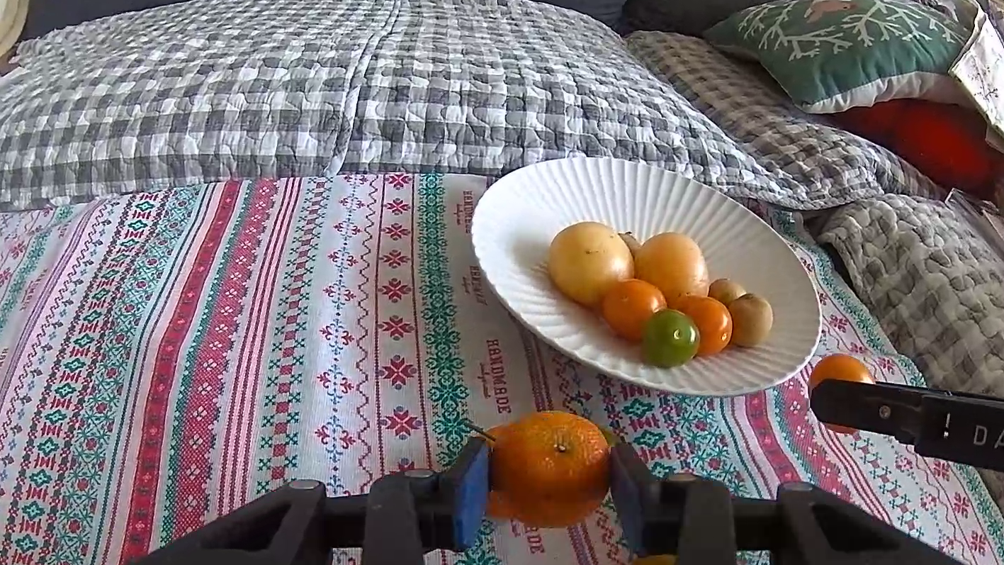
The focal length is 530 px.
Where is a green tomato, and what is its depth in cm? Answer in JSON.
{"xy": [669, 342], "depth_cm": 23.9}
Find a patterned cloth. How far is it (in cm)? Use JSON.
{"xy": [201, 346], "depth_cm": 22.8}
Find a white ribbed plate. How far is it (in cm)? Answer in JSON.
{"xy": [520, 215], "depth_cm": 31.5}
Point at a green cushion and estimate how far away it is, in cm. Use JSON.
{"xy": [847, 48], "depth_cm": 45.5}
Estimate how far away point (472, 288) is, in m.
0.305
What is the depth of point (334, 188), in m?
0.340
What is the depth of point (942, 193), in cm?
50.5
